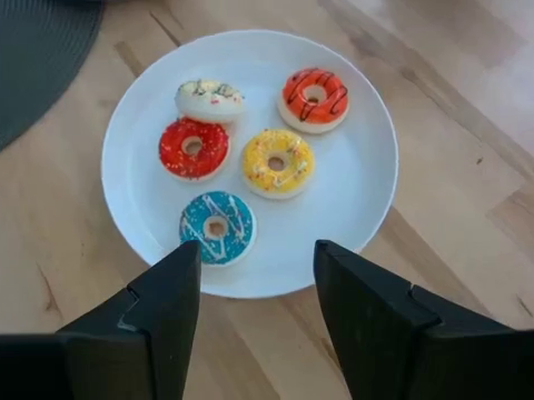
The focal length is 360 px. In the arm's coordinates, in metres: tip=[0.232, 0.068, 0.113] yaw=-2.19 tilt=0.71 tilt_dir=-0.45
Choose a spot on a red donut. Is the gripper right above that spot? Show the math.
Red donut: pixel (191, 162)
Where the gripper would land: (275, 293)
Gap right in the picture ≈ -0.053 m
Gap up in the picture ≈ 0.084 m
Picture right, in the arm's axes = (cos(yaw), sin(yaw)) = (cos(-2.19), sin(-2.19)) = (-0.580, -0.814)
Picture up, in the arm's axes = (-sin(yaw), cos(yaw)) = (0.814, -0.580)
Move = gap right * picture right + gap up * picture up = -0.053 * (-0.580, -0.814) + 0.084 * (0.814, -0.580) = (0.099, -0.006) m
Target = tip + move = (0.232, 0.068) + (0.099, -0.006) = (0.331, 0.062) m
Distance to move = sqrt(0.099^2 + (-0.006)^2) = 0.099 m
Lined up (within 0.02 m)? 0.099 >= 0.02, so no
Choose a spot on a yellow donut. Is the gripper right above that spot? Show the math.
Yellow donut: pixel (278, 145)
Where the gripper would land: (275, 293)
Gap right in the picture ≈ 0.005 m
Gap up in the picture ≈ 0.096 m
Picture right, in the arm's axes = (cos(yaw), sin(yaw)) = (cos(-2.19), sin(-2.19)) = (-0.580, -0.814)
Picture up, in the arm's axes = (-sin(yaw), cos(yaw)) = (0.814, -0.580)
Move = gap right * picture right + gap up * picture up = 0.005 * (-0.580, -0.814) + 0.096 * (0.814, -0.580) = (0.075, -0.060) m
Target = tip + move = (0.232, 0.068) + (0.075, -0.060) = (0.307, 0.008) m
Distance to move = sqrt(0.075^2 + (-0.060)^2) = 0.096 m
Lined up (within 0.02 m)? 0.096 >= 0.02, so no
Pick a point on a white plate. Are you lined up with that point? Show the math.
White plate: pixel (248, 59)
Where the gripper would land: (275, 293)
Gap right in the picture ≈ -0.016 m
Gap up in the picture ≈ 0.177 m
Picture right, in the arm's axes = (cos(yaw), sin(yaw)) = (cos(-2.19), sin(-2.19)) = (-0.580, -0.814)
Picture up, in the arm's axes = (-sin(yaw), cos(yaw)) = (0.814, -0.580)
Move = gap right * picture right + gap up * picture up = -0.016 * (-0.580, -0.814) + 0.177 * (0.814, -0.580) = (0.153, -0.090) m
Target = tip + move = (0.232, 0.068) + (0.153, -0.090) = (0.385, -0.022) m
Distance to move = sqrt(0.153^2 + (-0.090)^2) = 0.178 m
Lined up (within 0.02 m)? 0.178 >= 0.02, so no
